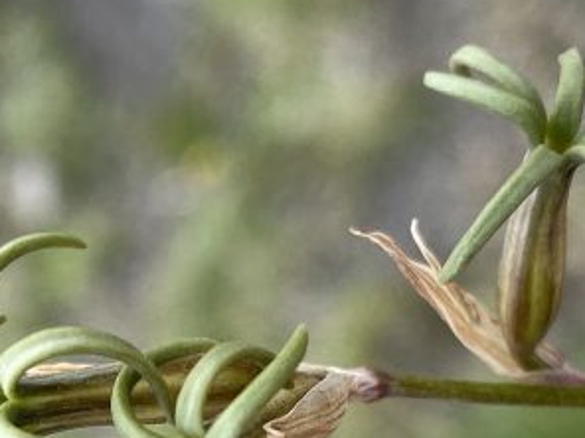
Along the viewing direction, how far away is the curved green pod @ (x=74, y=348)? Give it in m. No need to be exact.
0.12
